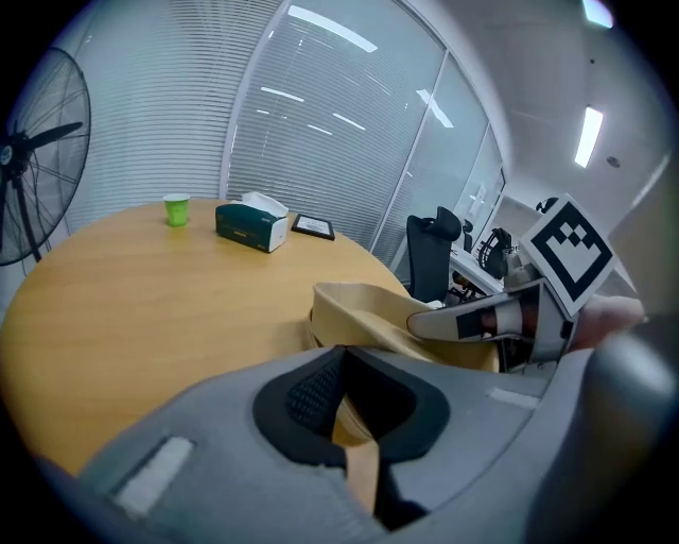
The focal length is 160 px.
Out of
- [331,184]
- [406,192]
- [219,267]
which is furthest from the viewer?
[406,192]

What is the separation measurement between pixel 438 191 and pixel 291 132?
137.6 centimetres

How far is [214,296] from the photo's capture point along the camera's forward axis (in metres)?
0.202

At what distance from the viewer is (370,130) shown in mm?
768

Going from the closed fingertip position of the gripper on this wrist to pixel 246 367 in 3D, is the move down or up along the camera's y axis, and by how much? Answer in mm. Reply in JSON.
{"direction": "down", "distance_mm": 54}

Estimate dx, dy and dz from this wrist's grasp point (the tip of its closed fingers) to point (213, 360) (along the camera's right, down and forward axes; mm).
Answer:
(-147, 46, 24)

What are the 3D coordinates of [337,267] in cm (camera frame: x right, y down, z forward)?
(-0.9, -0.6, 40.5)

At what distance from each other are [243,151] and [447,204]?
1857 mm

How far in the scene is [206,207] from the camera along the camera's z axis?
0.458m

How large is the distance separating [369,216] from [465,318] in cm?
113.8

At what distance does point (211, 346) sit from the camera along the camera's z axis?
0.474ft

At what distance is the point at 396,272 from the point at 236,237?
150.6 centimetres

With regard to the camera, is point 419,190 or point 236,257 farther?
point 419,190

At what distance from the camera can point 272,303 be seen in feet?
0.776

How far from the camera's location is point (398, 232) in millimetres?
1390

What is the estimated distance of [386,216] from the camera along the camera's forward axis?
1206mm

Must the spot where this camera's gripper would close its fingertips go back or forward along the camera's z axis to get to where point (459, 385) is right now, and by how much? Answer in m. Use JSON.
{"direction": "back", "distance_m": 0.061}

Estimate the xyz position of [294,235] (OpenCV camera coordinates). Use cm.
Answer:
(-14.7, -10.6, 48.4)

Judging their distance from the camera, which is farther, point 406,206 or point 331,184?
point 406,206

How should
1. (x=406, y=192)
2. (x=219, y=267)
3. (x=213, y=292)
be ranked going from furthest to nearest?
(x=406, y=192)
(x=219, y=267)
(x=213, y=292)

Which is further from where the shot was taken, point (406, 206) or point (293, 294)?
point (406, 206)

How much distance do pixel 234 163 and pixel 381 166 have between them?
0.866m

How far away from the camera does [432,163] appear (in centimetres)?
109.2

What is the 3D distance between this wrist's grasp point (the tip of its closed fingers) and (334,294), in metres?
0.071

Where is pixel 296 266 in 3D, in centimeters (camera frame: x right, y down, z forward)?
(-9.9, -0.7, 34.6)

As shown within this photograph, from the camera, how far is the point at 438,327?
0.128 m

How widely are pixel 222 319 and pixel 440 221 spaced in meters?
0.965
